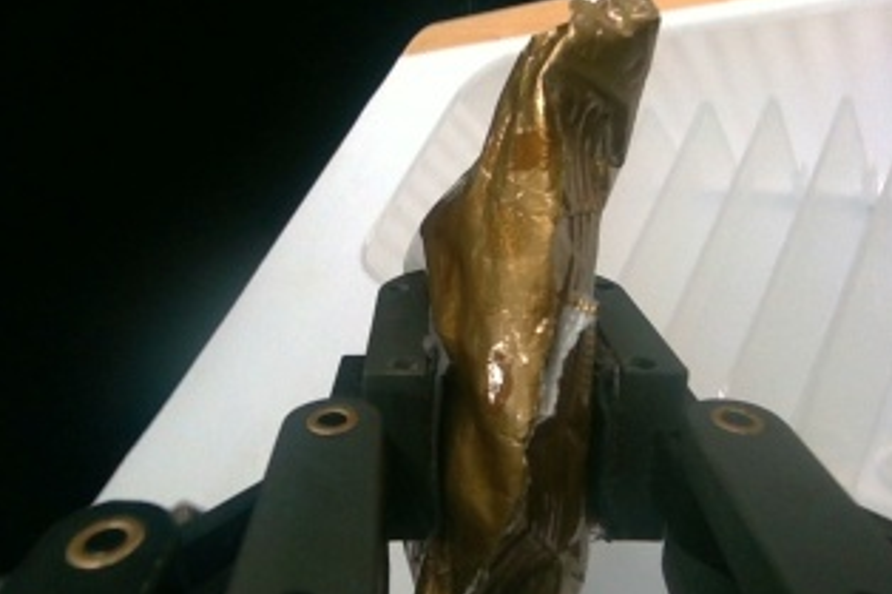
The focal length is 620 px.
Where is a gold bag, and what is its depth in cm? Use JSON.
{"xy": [524, 316], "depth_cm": 7.4}
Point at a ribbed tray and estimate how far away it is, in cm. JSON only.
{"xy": [865, 274], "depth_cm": 23.7}
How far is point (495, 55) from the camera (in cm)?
50.5
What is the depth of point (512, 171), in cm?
7.8
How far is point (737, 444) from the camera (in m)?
0.067
